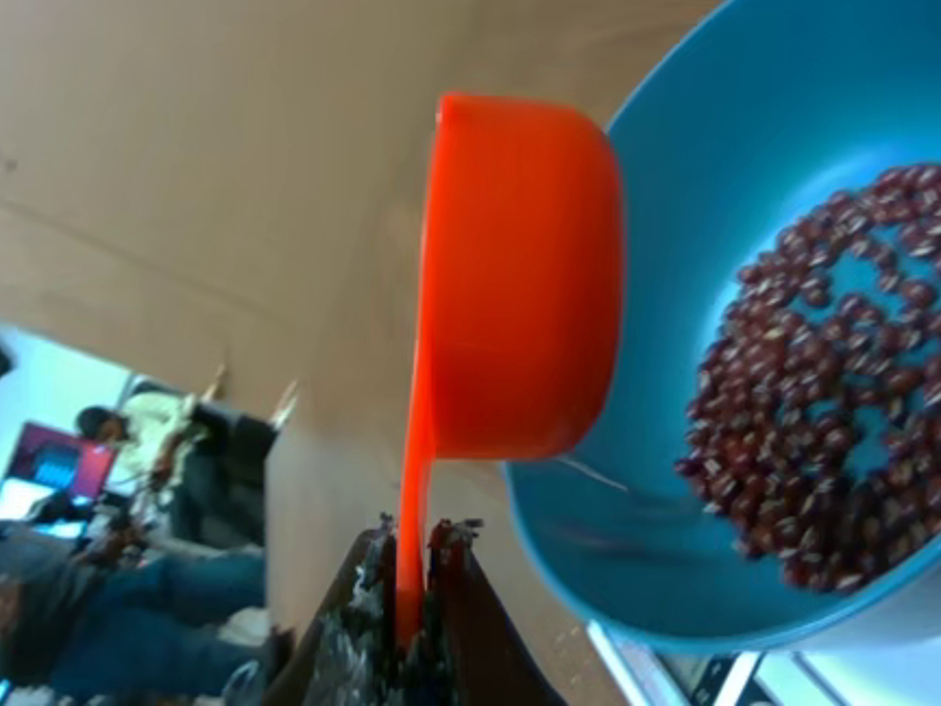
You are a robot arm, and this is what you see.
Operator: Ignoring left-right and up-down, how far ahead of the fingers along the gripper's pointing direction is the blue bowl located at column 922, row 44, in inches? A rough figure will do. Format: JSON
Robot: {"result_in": 4}
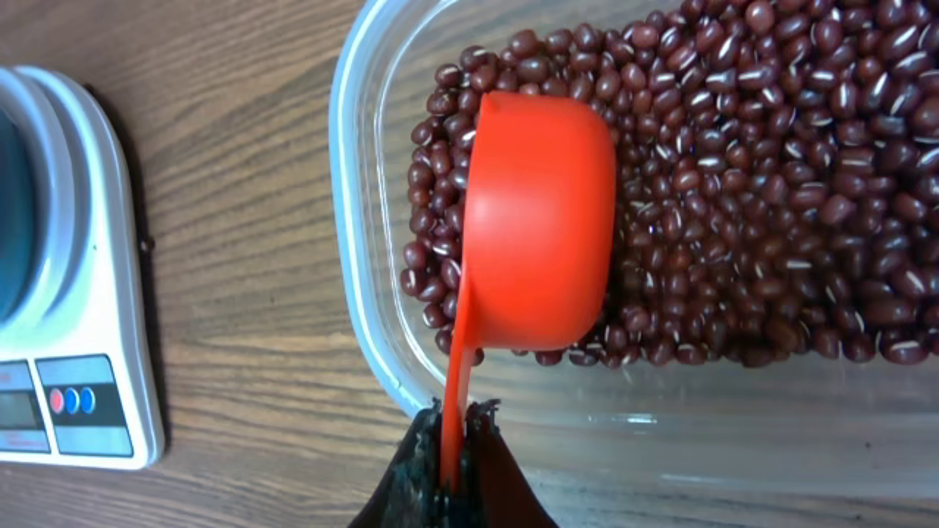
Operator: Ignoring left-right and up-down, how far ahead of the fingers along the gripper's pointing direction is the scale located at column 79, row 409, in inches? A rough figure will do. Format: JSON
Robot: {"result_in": 5}
